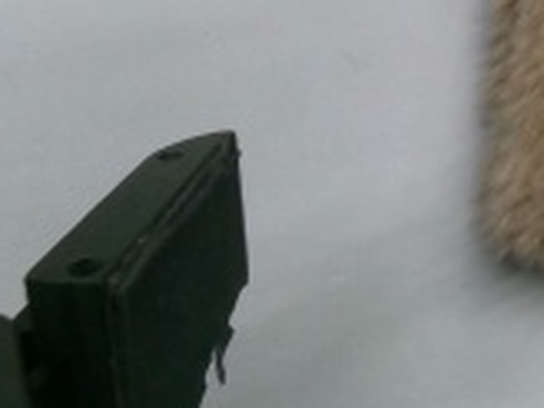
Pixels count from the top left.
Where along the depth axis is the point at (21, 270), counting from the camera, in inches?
5.9 inches from the camera.

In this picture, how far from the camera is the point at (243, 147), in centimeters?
Close to 16.1 centimeters.

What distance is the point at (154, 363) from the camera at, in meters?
About 0.071 meters from the camera.

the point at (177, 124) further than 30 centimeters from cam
nope

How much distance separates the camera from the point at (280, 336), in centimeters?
Its depth is about 14.2 centimeters.

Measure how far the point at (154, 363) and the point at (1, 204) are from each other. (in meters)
Straight line: 0.095 meters.

